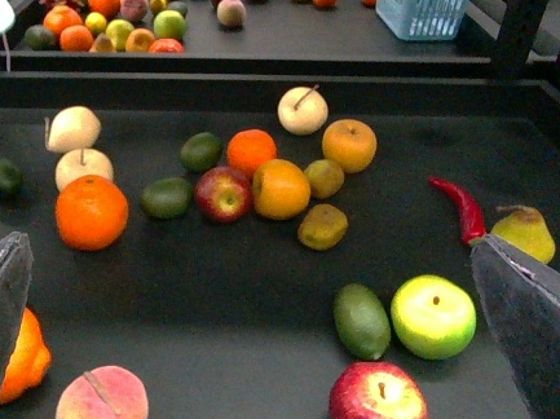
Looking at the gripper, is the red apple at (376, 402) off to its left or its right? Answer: right
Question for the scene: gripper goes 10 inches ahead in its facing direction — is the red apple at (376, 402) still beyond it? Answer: nope
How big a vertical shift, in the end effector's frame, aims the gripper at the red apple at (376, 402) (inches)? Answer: 14.1 inches down
